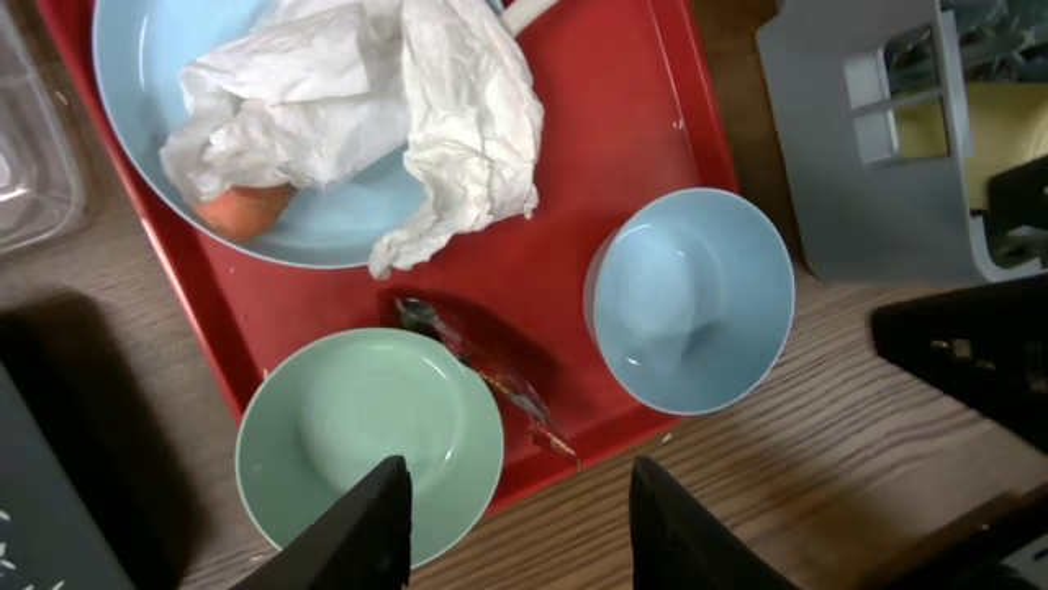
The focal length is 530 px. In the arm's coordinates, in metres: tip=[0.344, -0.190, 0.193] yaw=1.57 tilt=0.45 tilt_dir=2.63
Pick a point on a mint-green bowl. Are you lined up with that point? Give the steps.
Mint-green bowl: at (372, 395)
Going straight down, the gripper lands at: (446, 345)
Error right in the image ≈ -0.035 m
Error up in the image ≈ -0.034 m
Image right, in the arm's axes = (cos(yaw), sin(yaw)) = (cos(1.57), sin(1.57)) = (0.001, 1.000)
Image up, in the arm's axes = (-sin(yaw), cos(yaw)) = (-1.000, 0.001)
Move = error right * image right + error up * image up = -0.035 * (0.001, 1.000) + (-0.034) * (-1.000, 0.001) = (0.034, -0.035) m
Target = tip + move = (0.344, -0.190) + (0.034, -0.035) = (0.378, -0.225) m
Length of the move = sqrt(0.034^2 + (-0.035)^2) = 0.049 m
Lined up (within 0.02 m)? 0.049 >= 0.02, so no
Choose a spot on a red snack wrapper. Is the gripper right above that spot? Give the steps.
Red snack wrapper: at (410, 312)
Going straight down, the gripper lands at: (446, 345)
Error right in the image ≈ -0.016 m
Error up in the image ≈ 0.013 m
Image right, in the arm's axes = (cos(yaw), sin(yaw)) = (cos(1.57), sin(1.57)) = (0.001, 1.000)
Image up, in the arm's axes = (-sin(yaw), cos(yaw)) = (-1.000, 0.001)
Move = error right * image right + error up * image up = -0.016 * (0.001, 1.000) + 0.013 * (-1.000, 0.001) = (-0.013, -0.016) m
Target = tip + move = (0.344, -0.190) + (-0.013, -0.016) = (0.331, -0.206) m
Length of the move = sqrt((-0.013)^2 + (-0.016)^2) = 0.021 m
Lined up (within 0.02 m)? 0.021 >= 0.02, so no
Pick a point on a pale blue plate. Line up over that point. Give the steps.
Pale blue plate: at (154, 33)
Going straight down, the gripper lands at: (446, 345)
Error right in the image ≈ -0.129 m
Error up in the image ≈ 0.140 m
Image right, in the arm's axes = (cos(yaw), sin(yaw)) = (cos(1.57), sin(1.57)) = (0.001, 1.000)
Image up, in the arm's axes = (-sin(yaw), cos(yaw)) = (-1.000, 0.001)
Move = error right * image right + error up * image up = -0.129 * (0.001, 1.000) + 0.140 * (-1.000, 0.001) = (-0.140, -0.129) m
Target = tip + move = (0.344, -0.190) + (-0.140, -0.129) = (0.204, -0.319) m
Length of the move = sqrt((-0.140)^2 + (-0.129)^2) = 0.190 m
Lined up already (within 0.02 m)? 0.190 >= 0.02, so no
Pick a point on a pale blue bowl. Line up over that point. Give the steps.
Pale blue bowl: at (690, 284)
Going straight down, the gripper lands at: (446, 345)
Error right in the image ≈ 0.152 m
Error up in the image ≈ 0.025 m
Image right, in the arm's axes = (cos(yaw), sin(yaw)) = (cos(1.57), sin(1.57)) = (0.001, 1.000)
Image up, in the arm's axes = (-sin(yaw), cos(yaw)) = (-1.000, 0.001)
Move = error right * image right + error up * image up = 0.152 * (0.001, 1.000) + 0.025 * (-1.000, 0.001) = (-0.025, 0.152) m
Target = tip + move = (0.344, -0.190) + (-0.025, 0.152) = (0.319, -0.038) m
Length of the move = sqrt((-0.025)^2 + 0.152^2) = 0.154 m
Lined up already (within 0.02 m)? 0.154 >= 0.02, so no
